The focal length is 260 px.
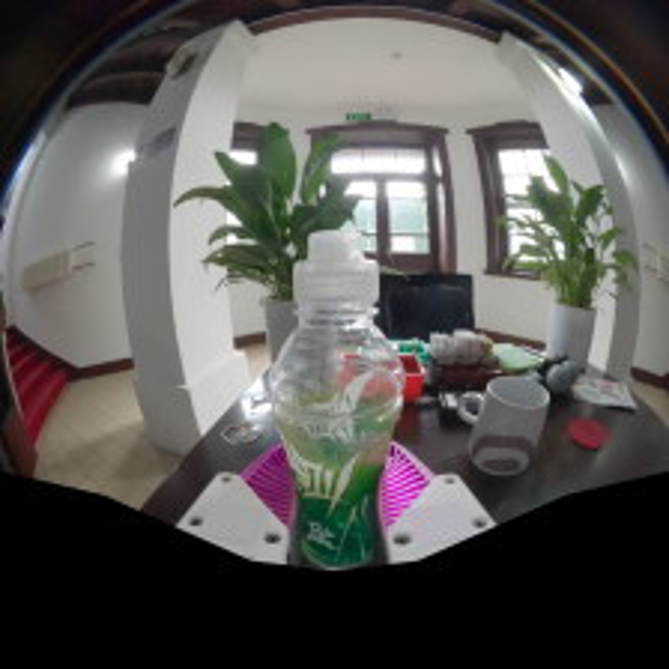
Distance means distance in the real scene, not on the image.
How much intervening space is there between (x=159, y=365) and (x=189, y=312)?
0.314 metres

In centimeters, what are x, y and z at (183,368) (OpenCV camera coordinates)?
(-69.1, 16.2, 103.0)

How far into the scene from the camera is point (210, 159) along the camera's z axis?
1.018 meters

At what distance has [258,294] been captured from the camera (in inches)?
138.14

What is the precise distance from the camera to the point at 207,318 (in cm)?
121.2

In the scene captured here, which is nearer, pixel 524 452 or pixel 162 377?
pixel 524 452

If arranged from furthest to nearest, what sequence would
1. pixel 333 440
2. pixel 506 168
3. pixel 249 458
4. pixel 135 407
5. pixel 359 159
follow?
pixel 359 159 → pixel 506 168 → pixel 135 407 → pixel 249 458 → pixel 333 440

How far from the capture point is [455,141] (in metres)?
2.605

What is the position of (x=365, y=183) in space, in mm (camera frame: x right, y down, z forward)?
(440, -2219, 3409)

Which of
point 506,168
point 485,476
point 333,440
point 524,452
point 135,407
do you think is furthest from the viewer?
point 506,168

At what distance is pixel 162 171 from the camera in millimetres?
800

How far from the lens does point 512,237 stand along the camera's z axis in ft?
9.050

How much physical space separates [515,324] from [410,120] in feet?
10.384

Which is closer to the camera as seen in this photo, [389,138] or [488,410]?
[488,410]

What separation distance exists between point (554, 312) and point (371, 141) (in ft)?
12.493

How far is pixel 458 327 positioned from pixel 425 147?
3597 mm

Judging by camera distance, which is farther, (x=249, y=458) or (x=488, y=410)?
(x=249, y=458)

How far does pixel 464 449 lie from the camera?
0.918 feet

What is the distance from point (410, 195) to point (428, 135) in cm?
102.3

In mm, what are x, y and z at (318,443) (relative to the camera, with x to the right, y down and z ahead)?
(-6, 38, 83)

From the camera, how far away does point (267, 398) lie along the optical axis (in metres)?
0.440

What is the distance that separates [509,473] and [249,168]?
526 mm

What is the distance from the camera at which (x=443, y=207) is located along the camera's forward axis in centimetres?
301.3
